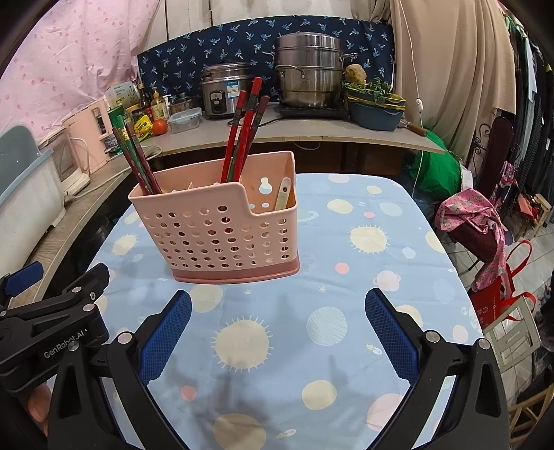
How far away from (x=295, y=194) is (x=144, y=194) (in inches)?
7.18

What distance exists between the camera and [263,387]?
0.18 m

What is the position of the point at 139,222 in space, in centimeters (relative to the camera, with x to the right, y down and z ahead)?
(-30.4, -2.3, 39.8)

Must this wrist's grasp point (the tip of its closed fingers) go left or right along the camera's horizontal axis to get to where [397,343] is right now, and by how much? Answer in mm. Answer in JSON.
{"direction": "right", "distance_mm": 49}

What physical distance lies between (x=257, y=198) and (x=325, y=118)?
26.58 inches

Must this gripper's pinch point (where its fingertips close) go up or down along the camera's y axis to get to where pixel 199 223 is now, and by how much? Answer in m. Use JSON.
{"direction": "up", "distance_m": 0.046}

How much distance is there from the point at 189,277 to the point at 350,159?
72.9 centimetres

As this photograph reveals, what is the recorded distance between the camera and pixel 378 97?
1.811 feet

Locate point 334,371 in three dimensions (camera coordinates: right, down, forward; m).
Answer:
(0.059, 0.145, 0.184)

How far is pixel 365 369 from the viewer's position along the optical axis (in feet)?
0.59

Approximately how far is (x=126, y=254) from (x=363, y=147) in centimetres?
80.7

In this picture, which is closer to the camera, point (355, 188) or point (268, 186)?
point (268, 186)

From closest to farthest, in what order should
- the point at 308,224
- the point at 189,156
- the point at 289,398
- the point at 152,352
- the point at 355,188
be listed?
the point at 152,352, the point at 289,398, the point at 308,224, the point at 355,188, the point at 189,156

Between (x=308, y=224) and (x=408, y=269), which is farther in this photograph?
(x=308, y=224)

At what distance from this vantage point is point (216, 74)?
692 mm

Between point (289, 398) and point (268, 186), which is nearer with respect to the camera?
point (289, 398)

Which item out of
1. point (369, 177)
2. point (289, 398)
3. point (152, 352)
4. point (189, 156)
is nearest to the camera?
point (152, 352)

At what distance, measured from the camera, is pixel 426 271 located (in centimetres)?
26.1

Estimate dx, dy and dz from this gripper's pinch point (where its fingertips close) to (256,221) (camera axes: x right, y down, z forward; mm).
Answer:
(-23, -48, 87)

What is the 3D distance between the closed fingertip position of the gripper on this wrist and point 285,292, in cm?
13.9

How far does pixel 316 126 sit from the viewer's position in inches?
26.99

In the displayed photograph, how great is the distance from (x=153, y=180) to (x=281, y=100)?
765 millimetres

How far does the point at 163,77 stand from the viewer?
2.834ft

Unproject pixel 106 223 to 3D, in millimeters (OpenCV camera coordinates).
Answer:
(-545, -30, 521)

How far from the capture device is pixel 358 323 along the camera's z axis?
0.727 feet

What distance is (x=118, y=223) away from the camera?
405 millimetres

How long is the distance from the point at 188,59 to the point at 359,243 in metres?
1.24
